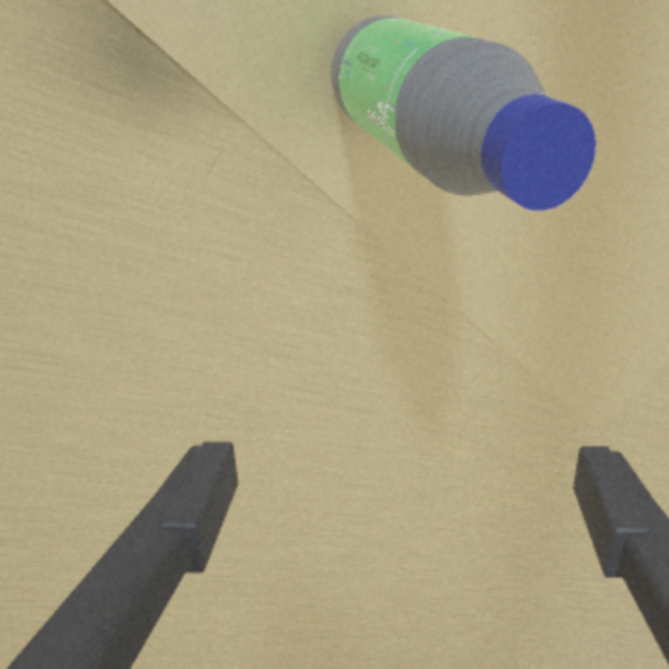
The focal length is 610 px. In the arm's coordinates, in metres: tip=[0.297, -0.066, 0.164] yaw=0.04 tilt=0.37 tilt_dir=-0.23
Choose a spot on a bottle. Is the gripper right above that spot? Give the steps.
Bottle: pixel (463, 112)
Where the gripper would land: (262, 186)
Error right in the picture ≈ 0.046 m
Error up in the picture ≈ 0.056 m
Picture right, in the arm's axes = (cos(yaw), sin(yaw)) = (cos(0.04), sin(0.04)) = (0.999, 0.040)
Picture up, in the arm's axes = (-sin(yaw), cos(yaw)) = (-0.040, 0.999)
Move = error right × picture right + error up × picture up = 0.046 × (0.999, 0.040) + 0.056 × (-0.040, 0.999) = (0.044, 0.058) m
Goal = tip + move = (0.297, -0.066) + (0.044, 0.058) = (0.341, -0.008) m
Length of the move = √(0.044² + 0.058²) = 0.073 m
Lined up (within 0.02 m)? 0.073 ≥ 0.02, so no
